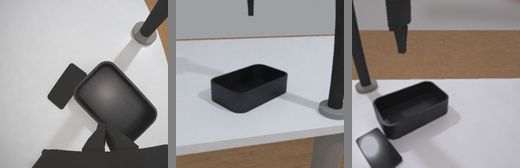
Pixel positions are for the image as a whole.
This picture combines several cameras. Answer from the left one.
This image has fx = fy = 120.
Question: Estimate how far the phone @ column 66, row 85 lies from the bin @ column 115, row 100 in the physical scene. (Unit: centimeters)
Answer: 16.7

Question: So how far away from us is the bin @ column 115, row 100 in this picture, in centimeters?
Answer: 36.8

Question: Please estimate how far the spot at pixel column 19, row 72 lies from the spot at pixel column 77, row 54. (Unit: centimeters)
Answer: 25.1

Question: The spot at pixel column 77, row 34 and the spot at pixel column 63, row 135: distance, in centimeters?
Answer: 36.5

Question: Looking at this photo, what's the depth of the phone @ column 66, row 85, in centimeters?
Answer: 38.9

